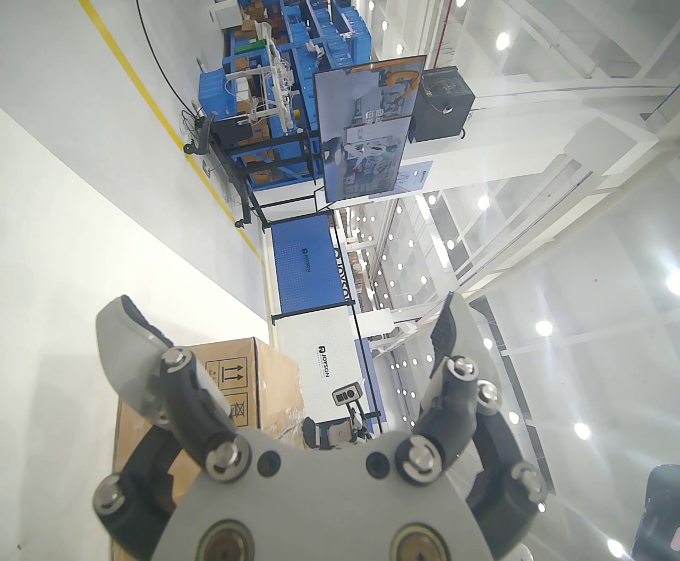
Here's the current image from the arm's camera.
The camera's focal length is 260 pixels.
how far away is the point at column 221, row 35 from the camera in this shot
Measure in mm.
Maybe 3375 mm.
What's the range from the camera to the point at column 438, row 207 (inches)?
Approximately 220.6 in.
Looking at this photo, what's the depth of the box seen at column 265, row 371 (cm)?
Maybe 30.1 cm.
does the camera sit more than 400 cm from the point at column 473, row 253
Yes.
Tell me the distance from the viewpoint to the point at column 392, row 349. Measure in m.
The camera is 7.315 m from the point at column 392, row 349.
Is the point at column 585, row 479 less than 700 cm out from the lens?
Yes.
